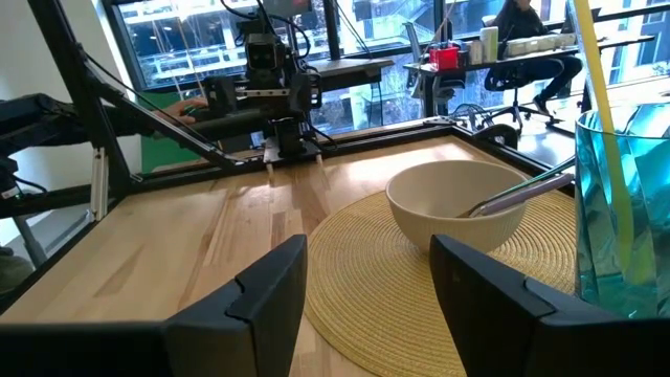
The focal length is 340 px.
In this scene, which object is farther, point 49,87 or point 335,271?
point 49,87

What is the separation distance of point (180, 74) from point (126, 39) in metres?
0.563

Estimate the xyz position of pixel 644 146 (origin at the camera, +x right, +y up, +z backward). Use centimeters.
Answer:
(17.6, 2.5, -19.5)

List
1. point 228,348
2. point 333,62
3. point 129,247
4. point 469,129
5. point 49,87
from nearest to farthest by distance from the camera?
point 228,348 → point 129,247 → point 469,129 → point 333,62 → point 49,87

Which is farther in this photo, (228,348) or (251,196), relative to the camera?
(251,196)

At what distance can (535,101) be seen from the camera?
3658 mm

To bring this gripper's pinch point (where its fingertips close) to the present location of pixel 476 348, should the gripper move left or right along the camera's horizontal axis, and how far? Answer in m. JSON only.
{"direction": "right", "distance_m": 0.021}

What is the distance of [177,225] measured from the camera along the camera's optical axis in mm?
549

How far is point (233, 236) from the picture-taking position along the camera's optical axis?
0.490 metres

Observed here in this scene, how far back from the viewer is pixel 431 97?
9.876ft

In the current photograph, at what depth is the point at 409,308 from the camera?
306 millimetres

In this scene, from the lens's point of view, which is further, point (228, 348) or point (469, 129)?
point (469, 129)

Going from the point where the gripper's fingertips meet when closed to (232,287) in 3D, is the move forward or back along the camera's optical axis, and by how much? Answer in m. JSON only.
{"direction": "back", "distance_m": 0.039}

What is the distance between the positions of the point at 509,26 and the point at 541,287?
3.810 metres

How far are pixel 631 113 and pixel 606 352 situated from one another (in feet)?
0.849

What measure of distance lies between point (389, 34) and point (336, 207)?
3.416 m

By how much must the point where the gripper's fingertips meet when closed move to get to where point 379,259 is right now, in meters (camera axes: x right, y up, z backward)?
(0.033, -0.060, -0.274)

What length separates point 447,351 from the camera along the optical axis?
0.260 m

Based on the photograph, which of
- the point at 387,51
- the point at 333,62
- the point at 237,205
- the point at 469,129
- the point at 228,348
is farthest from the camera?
the point at 387,51

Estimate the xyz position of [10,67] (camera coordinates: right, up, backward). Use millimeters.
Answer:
(-2441, 904, -2494)

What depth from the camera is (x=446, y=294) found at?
0.093 meters

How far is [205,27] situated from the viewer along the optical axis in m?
3.407

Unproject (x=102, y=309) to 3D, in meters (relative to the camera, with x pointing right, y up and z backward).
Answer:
(-0.266, -0.133, -0.374)

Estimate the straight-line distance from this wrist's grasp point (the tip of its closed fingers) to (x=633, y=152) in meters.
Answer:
0.191

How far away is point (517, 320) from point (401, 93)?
140.47 inches

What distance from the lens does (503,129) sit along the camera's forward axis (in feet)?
2.238
